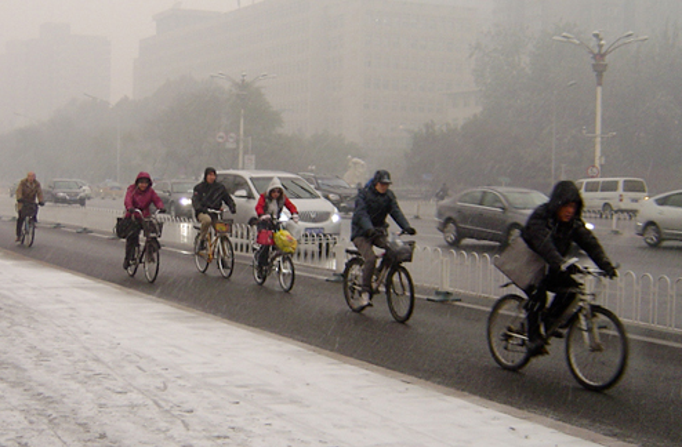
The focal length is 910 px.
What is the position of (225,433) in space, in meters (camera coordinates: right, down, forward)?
(-0.68, 1.24, 5.34)

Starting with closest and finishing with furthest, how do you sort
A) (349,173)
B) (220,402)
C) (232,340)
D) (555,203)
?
(220,402), (555,203), (232,340), (349,173)

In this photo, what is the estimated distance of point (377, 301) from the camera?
12.3 m

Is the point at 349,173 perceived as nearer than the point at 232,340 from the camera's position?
No

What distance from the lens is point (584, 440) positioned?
5504 millimetres

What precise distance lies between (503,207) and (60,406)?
648 inches

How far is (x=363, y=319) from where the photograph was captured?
10.7 meters

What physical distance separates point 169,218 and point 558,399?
1713 centimetres

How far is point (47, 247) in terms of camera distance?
2043 cm

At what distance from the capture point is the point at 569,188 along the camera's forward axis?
7143 mm

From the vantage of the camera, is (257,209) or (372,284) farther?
(257,209)

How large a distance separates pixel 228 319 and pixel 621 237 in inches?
778

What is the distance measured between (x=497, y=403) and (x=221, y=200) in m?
9.43

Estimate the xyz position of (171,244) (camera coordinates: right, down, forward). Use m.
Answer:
(-4.07, 0.52, 21.84)

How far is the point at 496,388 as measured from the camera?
7.19 meters

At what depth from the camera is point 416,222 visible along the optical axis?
118ft

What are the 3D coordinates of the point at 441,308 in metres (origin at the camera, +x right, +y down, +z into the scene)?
(1.30, 1.10, 11.78)

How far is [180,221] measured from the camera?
2211 cm

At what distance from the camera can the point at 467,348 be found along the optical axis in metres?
8.94

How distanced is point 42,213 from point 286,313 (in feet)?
73.1

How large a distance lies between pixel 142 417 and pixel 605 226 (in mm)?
30467

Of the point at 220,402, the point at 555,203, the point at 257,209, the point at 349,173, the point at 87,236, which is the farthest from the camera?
the point at 349,173
